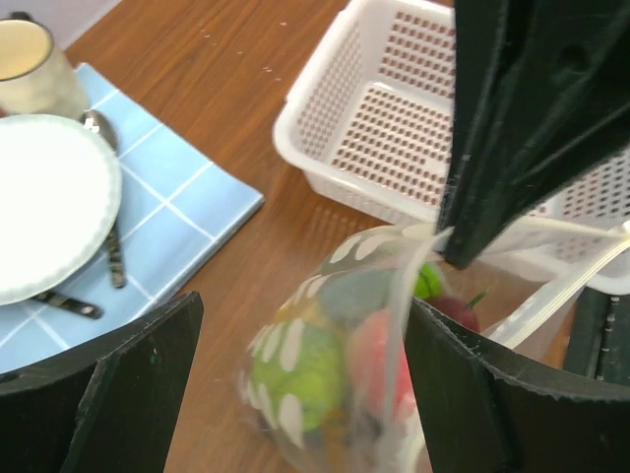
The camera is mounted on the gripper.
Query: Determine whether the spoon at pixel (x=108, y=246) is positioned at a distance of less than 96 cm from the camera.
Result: yes
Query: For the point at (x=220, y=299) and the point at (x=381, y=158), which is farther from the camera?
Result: point at (x=381, y=158)
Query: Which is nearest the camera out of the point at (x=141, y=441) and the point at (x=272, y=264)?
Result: point at (x=141, y=441)
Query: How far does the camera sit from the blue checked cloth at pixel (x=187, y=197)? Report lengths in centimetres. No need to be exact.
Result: 42
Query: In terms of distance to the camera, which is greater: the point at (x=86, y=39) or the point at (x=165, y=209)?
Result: point at (x=86, y=39)
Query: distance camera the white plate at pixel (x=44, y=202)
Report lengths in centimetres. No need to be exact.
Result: 39
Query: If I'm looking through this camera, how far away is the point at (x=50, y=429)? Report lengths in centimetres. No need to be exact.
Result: 6
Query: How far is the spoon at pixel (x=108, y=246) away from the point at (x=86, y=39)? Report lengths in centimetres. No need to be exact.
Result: 32
